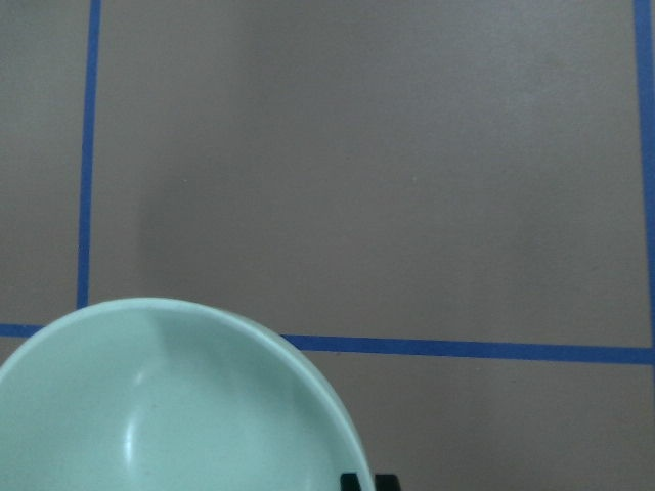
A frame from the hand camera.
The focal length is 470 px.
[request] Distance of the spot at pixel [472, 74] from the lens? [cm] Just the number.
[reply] 31.7
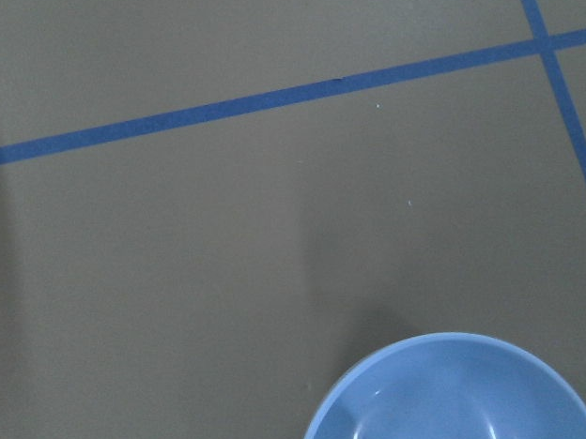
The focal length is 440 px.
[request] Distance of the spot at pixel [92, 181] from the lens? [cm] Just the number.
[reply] 24.2
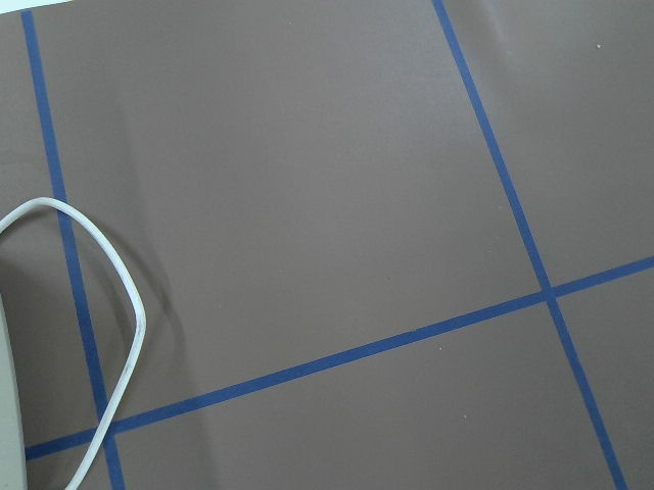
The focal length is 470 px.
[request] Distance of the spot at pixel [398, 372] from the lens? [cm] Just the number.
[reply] 42.0
